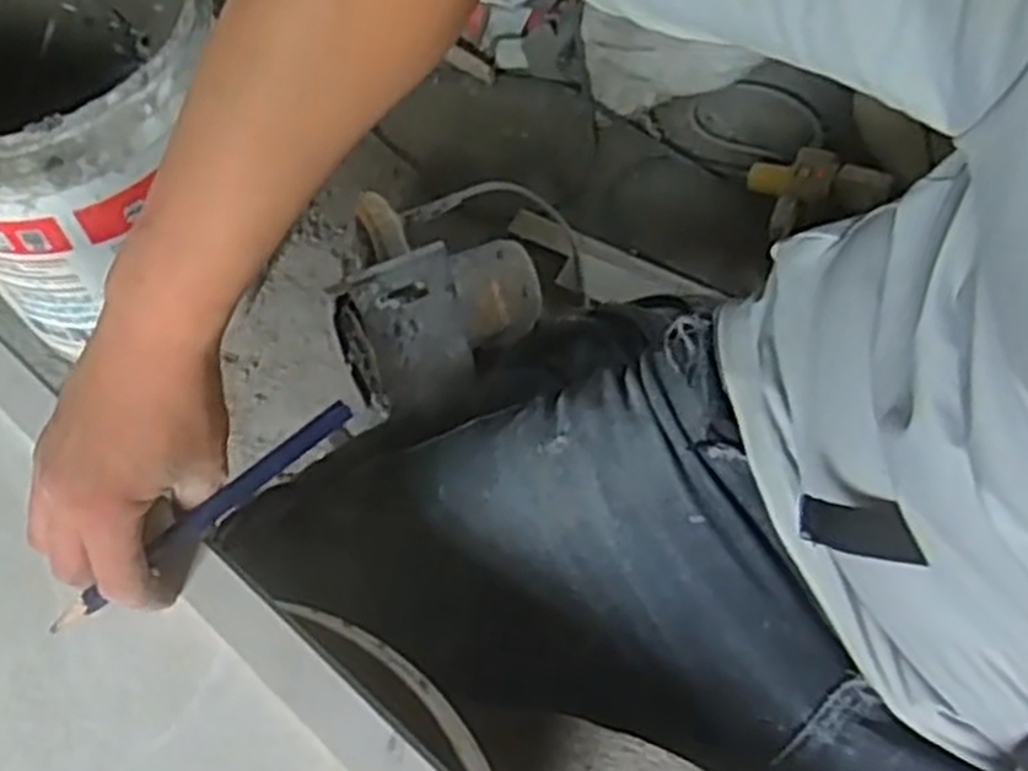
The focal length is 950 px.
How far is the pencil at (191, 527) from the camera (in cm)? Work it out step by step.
Opposite edges: (51, 633), (350, 407)
Actual span across the view ≈ 17.9 cm
Span in pixels = √((350 - 51)² + (633 - 407)²) = 375 px
Depth = focal length × actual span / span in pixels = 950 × 17.9 / 375 = 45.3 cm
